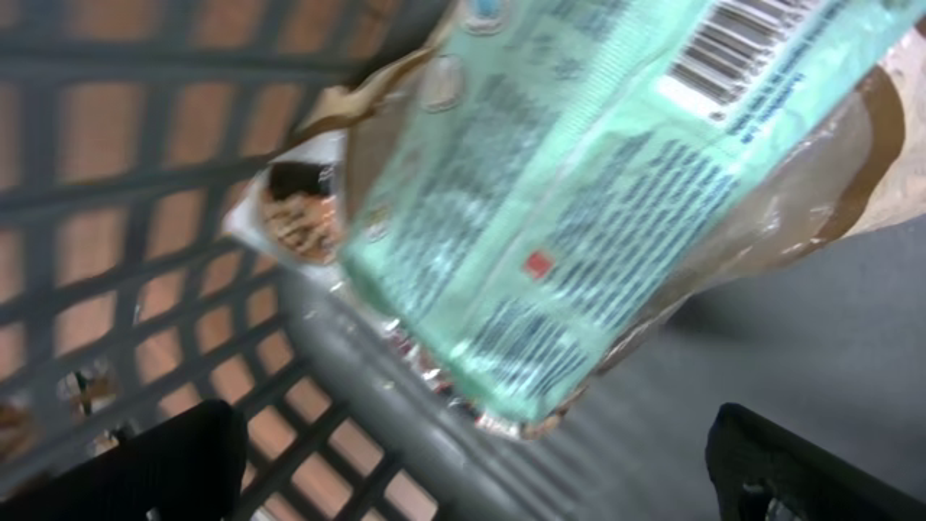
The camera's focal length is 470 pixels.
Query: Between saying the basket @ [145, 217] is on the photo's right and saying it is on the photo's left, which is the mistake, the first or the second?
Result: the first
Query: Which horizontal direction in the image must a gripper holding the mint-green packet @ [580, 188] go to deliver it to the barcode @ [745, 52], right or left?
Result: right
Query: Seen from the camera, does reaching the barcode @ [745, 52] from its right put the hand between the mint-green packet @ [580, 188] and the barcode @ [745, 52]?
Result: no
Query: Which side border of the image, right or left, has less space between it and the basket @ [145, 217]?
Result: left
